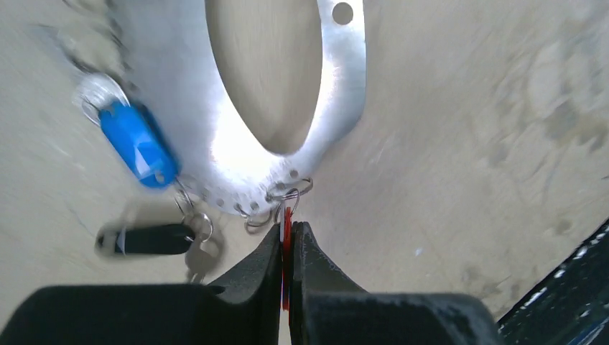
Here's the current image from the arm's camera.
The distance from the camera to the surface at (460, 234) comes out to 21.1 cm.
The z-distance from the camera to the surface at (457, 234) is 21.0 cm.
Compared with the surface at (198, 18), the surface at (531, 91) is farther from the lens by 3.3 cm.
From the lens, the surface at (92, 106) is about 16.1 cm away.
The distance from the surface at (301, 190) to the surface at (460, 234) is 11.5 cm.
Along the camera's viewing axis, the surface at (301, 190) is 18.7 cm out.
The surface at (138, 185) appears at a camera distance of 17.5 cm.
